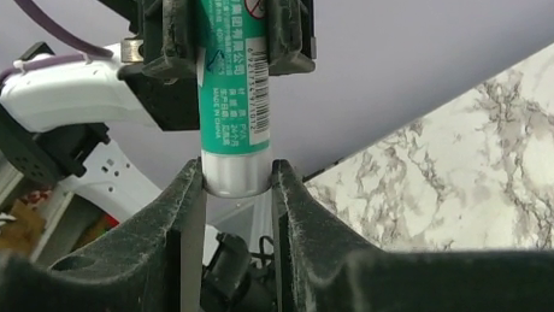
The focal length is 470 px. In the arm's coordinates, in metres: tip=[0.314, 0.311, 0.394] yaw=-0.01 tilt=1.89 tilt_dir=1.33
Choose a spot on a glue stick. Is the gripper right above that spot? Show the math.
Glue stick: pixel (233, 72)
Going straight down, the gripper lands: below the image
Offset right in the image ≈ 0.022 m
Offset up in the image ≈ -0.016 m, after correcting for the viewing angle (in raw pixels, the point is above the landing spot)
Image right, in the arm's axes = (cos(yaw), sin(yaw)) = (cos(-0.01), sin(-0.01)) = (1.000, -0.010)
Image up, in the arm's axes = (-sin(yaw), cos(yaw)) = (0.010, 1.000)
Move = offset right × image right + offset up × image up = 0.022 × (1.000, -0.010) + (-0.016) × (0.010, 1.000) = (0.022, -0.016) m
New position = tip + move = (0.314, 0.311) + (0.022, -0.016) = (0.336, 0.295) m
Distance to move = √(0.022² + (-0.016)²) = 0.027 m
Lined up (within 0.02 m)? 0.027 ≥ 0.02, so no
